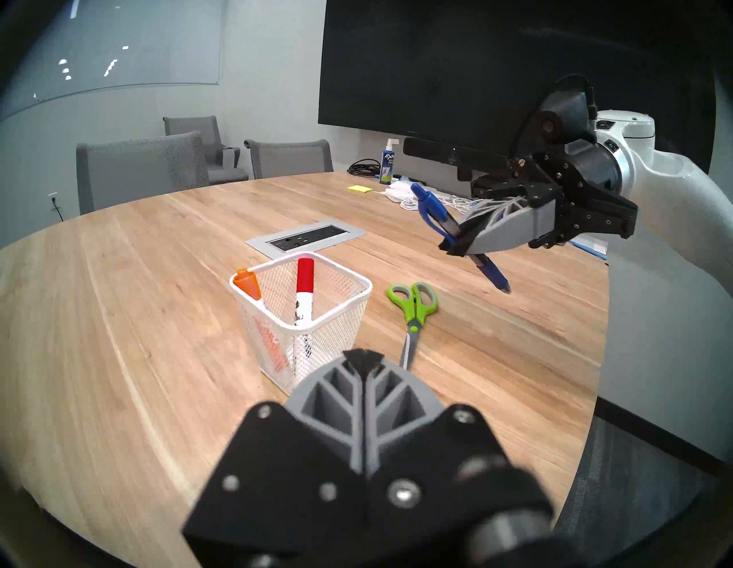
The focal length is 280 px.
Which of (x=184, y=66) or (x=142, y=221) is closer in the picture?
(x=142, y=221)

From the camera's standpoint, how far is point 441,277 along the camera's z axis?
0.512m

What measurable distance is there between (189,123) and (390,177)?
6.250ft

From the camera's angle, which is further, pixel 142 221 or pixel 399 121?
pixel 399 121

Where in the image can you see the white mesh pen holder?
(348, 305)

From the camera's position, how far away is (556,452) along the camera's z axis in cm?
23.3

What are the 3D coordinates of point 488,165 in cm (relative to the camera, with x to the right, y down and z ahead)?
(45.4, -42.9, 98.0)

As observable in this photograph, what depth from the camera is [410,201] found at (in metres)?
0.937

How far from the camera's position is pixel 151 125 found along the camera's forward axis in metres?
1.859

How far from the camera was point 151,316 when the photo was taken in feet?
1.081

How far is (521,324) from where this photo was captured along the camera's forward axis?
0.412 meters

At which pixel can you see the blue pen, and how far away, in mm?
(430, 207), 167 mm

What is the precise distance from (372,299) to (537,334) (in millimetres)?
252

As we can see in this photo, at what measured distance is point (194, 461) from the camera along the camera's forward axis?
19.6 cm

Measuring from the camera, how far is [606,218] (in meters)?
0.170

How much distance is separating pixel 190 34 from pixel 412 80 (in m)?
2.051

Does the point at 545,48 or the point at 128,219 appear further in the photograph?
the point at 545,48

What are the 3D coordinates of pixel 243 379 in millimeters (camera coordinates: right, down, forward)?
(-124, 99, 274)

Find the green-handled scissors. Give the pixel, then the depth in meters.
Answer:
(414, 313), 0.389 meters

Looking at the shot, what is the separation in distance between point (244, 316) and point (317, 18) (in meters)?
1.858
